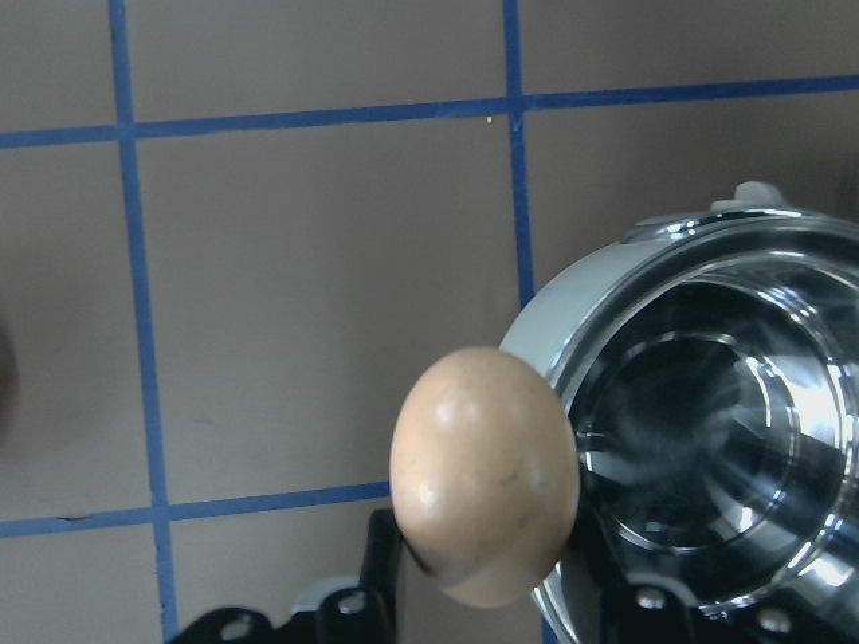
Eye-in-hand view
Q: Can the hand, opened 2.1 centimetres, get around the egg? (Y/N)
A: N
